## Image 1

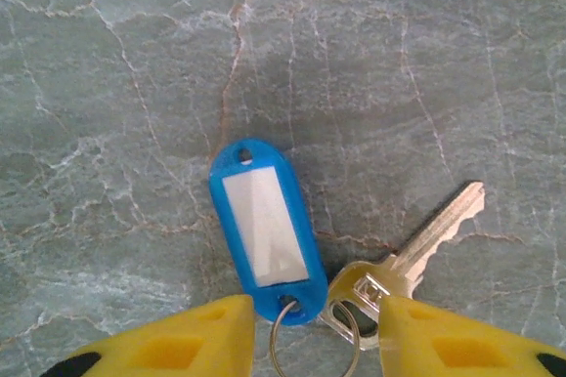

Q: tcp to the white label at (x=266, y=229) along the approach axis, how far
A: Approx. 0.008 meters.
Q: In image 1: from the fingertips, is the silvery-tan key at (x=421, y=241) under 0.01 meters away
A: No
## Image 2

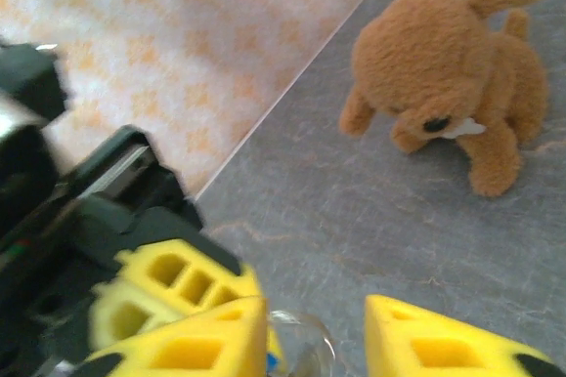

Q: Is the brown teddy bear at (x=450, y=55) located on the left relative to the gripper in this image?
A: No
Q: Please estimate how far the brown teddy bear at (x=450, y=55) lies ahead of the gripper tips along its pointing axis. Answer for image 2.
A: Looks like 0.234 meters.
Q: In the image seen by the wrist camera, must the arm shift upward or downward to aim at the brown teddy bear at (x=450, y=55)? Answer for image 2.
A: Go up to aim at the brown teddy bear at (x=450, y=55).
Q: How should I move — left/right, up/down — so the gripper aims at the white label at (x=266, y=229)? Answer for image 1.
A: Adjust 0.013 meters left and 0.019 meters up.
